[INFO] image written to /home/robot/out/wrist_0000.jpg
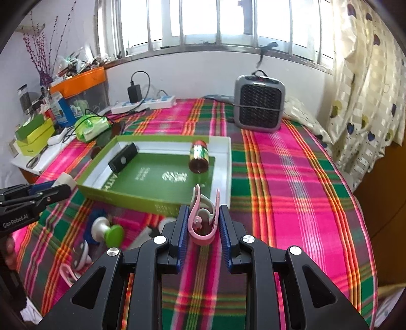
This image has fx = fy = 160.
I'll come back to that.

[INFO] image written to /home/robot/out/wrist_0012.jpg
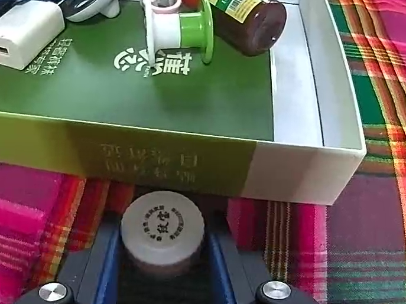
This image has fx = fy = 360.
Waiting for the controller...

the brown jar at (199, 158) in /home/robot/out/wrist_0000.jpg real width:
2.9 cm
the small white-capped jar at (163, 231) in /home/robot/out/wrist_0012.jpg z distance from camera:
10.8 cm
